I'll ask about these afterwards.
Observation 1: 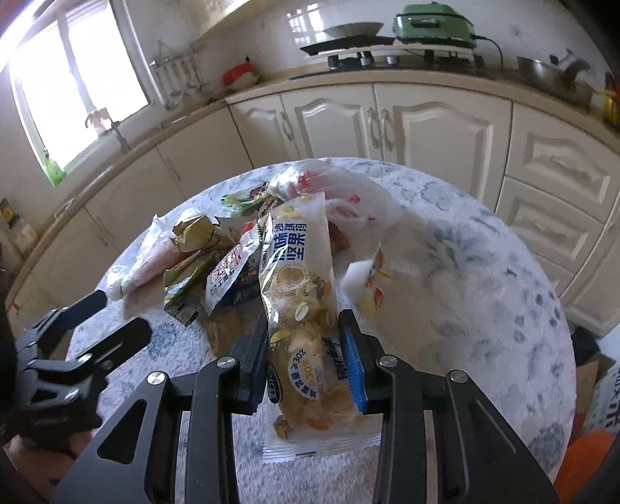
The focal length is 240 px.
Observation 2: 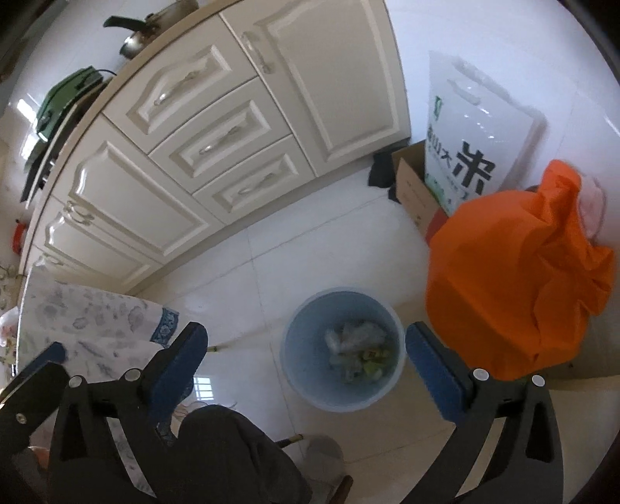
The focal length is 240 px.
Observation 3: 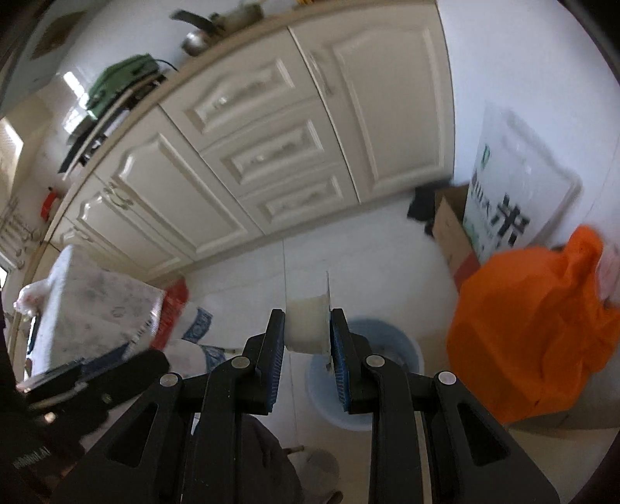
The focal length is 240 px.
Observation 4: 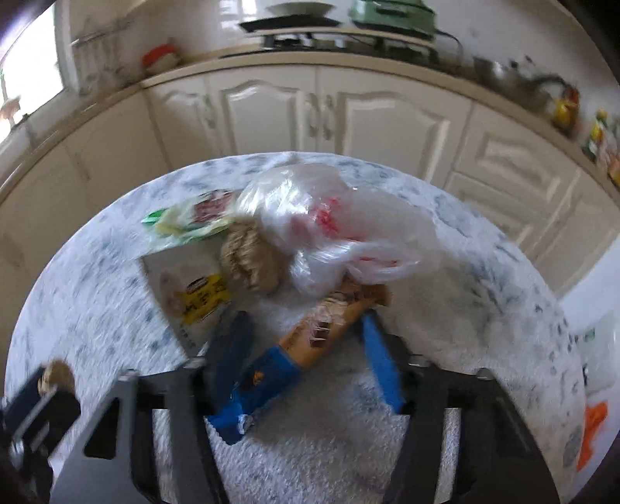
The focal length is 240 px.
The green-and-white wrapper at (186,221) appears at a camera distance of one hundred thirty-eight millimetres.
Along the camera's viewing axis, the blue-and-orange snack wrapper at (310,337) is one hundred four millimetres out.
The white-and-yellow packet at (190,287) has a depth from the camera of one hundred nine millimetres.
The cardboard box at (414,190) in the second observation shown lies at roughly five hundred eighty-eight millimetres from the camera.
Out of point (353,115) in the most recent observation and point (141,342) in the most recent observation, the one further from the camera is point (353,115) in the most recent observation.
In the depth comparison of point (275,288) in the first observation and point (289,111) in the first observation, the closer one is point (275,288) in the first observation.
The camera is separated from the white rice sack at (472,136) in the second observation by three hundred three millimetres.
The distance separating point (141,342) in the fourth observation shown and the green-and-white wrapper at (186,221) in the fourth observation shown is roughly eighty-one millimetres.
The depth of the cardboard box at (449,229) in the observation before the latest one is five hundred ninety-eight millimetres.
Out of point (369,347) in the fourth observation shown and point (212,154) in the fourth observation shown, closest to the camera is point (369,347) in the fourth observation shown.
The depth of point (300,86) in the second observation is five hundred thirty millimetres.
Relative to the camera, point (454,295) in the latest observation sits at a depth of one hundred twenty-seven millimetres.
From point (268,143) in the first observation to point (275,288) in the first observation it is one thousand seventy-one millimetres.
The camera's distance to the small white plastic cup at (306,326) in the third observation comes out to one hundred twelve millimetres.
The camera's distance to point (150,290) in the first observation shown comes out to two hundred twenty-one millimetres.
